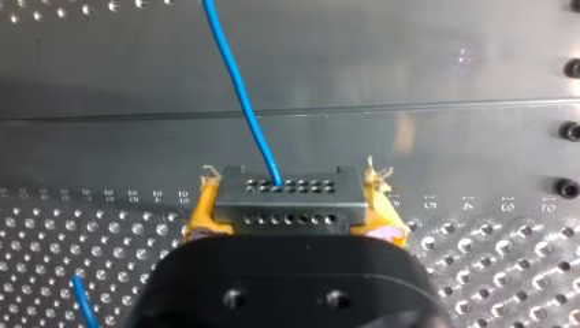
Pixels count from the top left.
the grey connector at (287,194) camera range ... 12 centimetres
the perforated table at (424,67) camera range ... 22 centimetres
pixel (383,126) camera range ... 23 centimetres
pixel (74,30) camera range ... 28 centimetres
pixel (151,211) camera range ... 30 centimetres
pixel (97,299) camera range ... 33 centimetres
